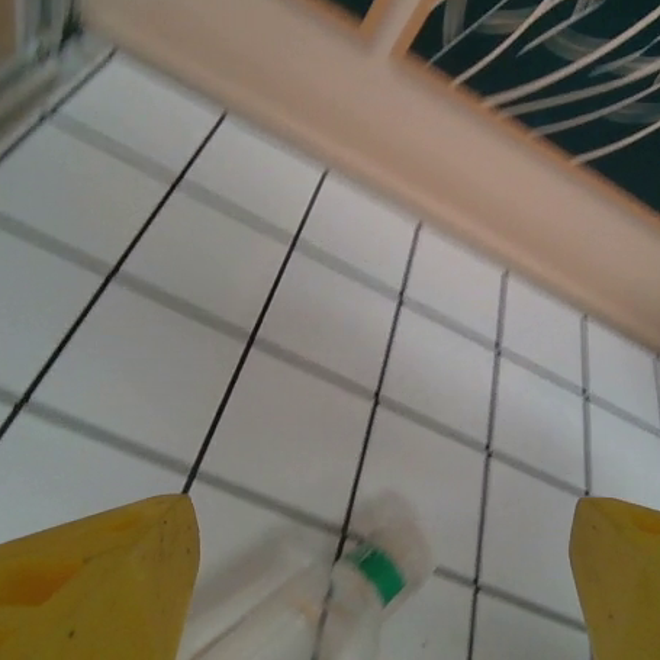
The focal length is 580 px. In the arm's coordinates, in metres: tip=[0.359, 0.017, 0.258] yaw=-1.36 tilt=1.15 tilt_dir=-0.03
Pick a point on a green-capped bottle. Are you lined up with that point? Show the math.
Green-capped bottle: at (376, 573)
Where the gripper would land, going straight down: (130, 658)
Error right in the image ≈ 0.107 m
Error up in the image ≈ 0.041 m
Image right, in the arm's axes = (cos(yaw), sin(yaw)) = (cos(-1.36), sin(-1.36)) = (0.209, -0.978)
Image up, in the arm's axes = (-sin(yaw), cos(yaw)) = (0.978, 0.209)
Move = error right × image right + error up × image up = 0.107 × (0.209, -0.978) + 0.041 × (0.978, 0.209) = (0.062, -0.096) m
New position = tip + move = (0.359, 0.017) + (0.062, -0.096) = (0.421, -0.079) m
Distance to move = √(0.062² + (-0.096)²) = 0.114 m
Lined up (within 0.02 m)? 0.114 ≥ 0.02, so no
